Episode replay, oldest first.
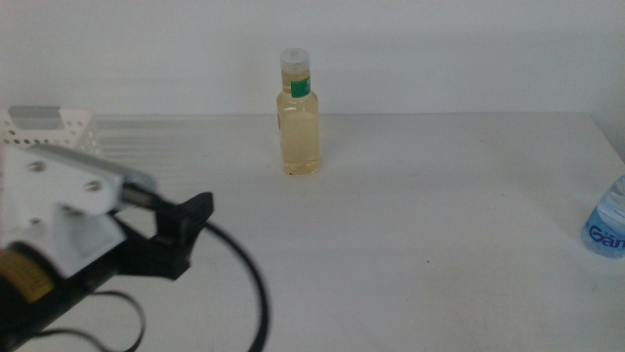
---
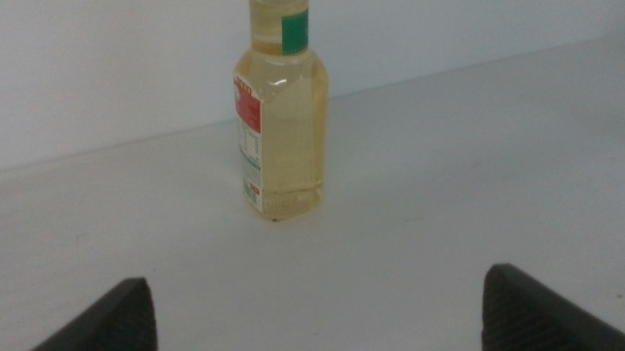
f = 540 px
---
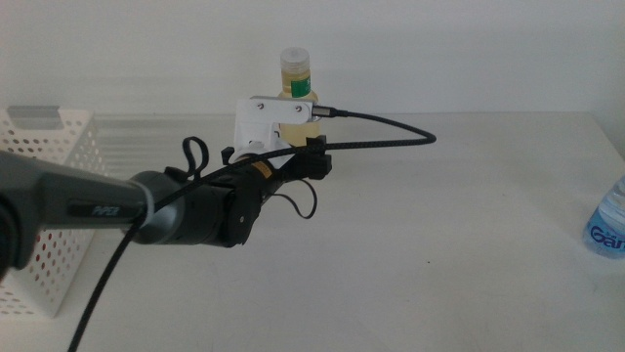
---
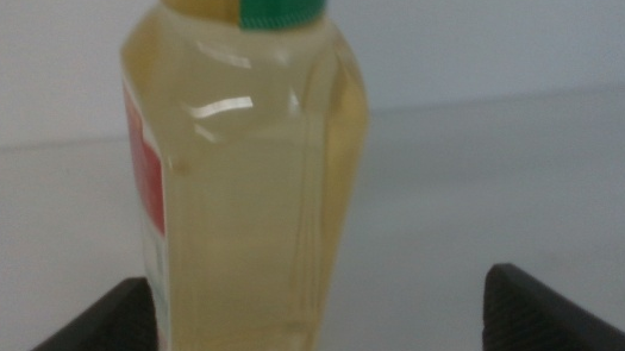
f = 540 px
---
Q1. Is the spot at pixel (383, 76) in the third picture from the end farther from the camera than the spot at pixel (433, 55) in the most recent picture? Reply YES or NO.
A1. YES.

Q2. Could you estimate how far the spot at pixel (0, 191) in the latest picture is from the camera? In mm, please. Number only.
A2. 287

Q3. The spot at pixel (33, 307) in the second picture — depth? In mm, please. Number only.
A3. 386

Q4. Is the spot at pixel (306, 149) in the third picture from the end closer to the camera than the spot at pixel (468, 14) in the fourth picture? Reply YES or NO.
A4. NO.

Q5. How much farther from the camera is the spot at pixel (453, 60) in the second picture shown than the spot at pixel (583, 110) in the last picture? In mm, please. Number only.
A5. 229

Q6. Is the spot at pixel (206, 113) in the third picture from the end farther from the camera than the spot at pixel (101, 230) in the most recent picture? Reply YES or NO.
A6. YES.

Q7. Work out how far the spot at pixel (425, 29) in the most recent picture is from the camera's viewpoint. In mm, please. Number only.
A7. 339

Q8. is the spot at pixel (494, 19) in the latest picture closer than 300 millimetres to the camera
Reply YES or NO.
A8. NO.

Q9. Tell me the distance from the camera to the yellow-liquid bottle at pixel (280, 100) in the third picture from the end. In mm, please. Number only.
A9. 385

